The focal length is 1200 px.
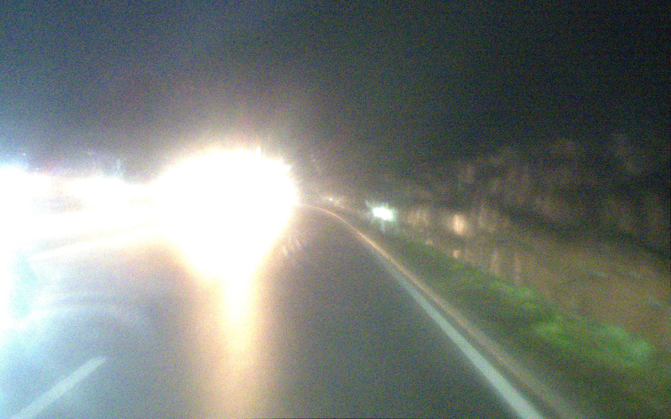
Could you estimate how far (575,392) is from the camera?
864 cm

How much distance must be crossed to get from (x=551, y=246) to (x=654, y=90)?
40.4ft

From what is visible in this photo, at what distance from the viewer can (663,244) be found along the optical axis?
1002cm

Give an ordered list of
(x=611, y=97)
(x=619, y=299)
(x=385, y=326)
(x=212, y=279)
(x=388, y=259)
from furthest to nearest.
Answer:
1. (x=611, y=97)
2. (x=388, y=259)
3. (x=212, y=279)
4. (x=385, y=326)
5. (x=619, y=299)

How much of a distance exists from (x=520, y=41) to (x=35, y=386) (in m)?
43.0

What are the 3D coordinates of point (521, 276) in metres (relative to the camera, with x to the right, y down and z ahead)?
(2.58, 0.96, 16.35)

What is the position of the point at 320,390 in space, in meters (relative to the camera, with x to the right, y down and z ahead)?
(-0.10, 1.41, 9.19)

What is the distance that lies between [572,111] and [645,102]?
10.1 metres

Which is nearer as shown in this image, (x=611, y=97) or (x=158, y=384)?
(x=158, y=384)

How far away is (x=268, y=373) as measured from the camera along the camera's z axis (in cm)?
1006

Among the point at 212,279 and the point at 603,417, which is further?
the point at 212,279

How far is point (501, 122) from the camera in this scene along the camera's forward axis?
50162mm

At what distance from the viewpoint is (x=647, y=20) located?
25602mm

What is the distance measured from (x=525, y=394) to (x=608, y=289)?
2.96m

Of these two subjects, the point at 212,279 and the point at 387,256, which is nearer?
the point at 212,279

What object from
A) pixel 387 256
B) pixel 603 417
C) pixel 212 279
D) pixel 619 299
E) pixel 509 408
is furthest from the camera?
pixel 387 256

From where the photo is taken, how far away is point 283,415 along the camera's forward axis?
8213mm

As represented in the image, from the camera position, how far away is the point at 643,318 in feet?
33.6

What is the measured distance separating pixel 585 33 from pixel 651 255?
20.4 metres

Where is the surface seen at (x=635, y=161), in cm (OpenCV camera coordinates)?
(279, -40, 1104)

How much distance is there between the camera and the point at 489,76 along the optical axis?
4965cm

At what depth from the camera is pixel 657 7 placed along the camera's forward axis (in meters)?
24.2

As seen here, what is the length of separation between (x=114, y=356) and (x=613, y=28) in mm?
20735
